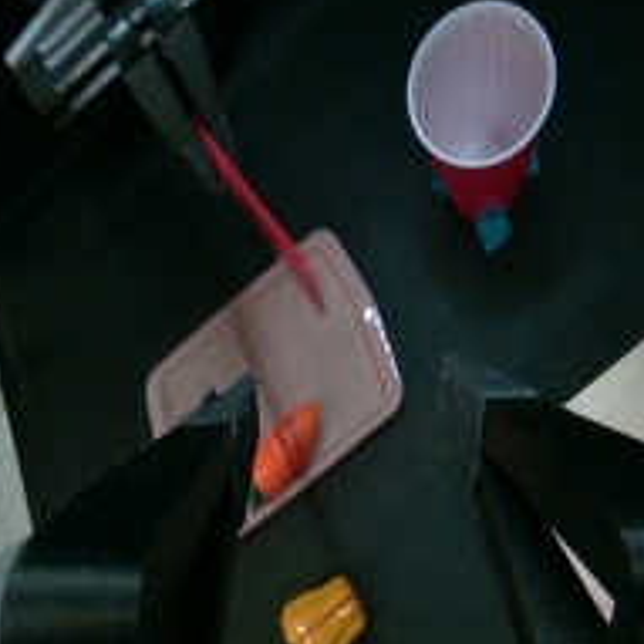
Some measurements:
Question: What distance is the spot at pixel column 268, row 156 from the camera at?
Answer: 53.5 centimeters.

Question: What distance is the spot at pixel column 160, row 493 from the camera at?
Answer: 8.8 centimeters.

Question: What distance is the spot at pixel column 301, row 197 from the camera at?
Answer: 51.1 centimeters.

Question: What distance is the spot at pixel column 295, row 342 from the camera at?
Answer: 47.1 centimeters.

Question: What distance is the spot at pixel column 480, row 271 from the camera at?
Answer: 43.9 centimeters.

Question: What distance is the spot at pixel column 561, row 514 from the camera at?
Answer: 8.6 centimeters.

